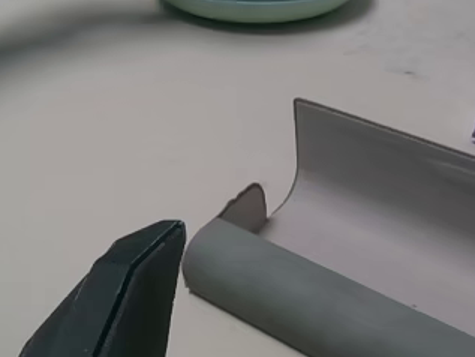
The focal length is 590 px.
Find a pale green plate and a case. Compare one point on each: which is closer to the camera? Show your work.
Pale green plate: pixel (256, 5), depth ≈ 44.8 cm
Case: pixel (406, 246), depth ≈ 26.8 cm
Compare the depths: 26.8 < 44.8
Closer: case
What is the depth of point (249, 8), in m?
0.452
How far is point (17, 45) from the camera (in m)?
0.439
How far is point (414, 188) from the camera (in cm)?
25.5
